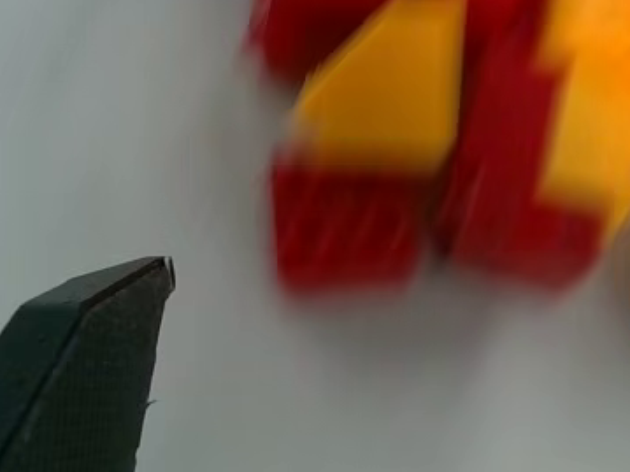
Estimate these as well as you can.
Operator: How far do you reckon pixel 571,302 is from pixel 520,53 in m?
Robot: Close to 0.057m.
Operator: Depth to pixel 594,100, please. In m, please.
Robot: Looks like 0.132m.
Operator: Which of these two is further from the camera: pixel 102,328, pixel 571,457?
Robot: Pixel 571,457 is further.
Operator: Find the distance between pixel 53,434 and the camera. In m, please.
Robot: Estimated at 0.068m.
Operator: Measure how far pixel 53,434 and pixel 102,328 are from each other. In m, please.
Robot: It's about 0.015m.
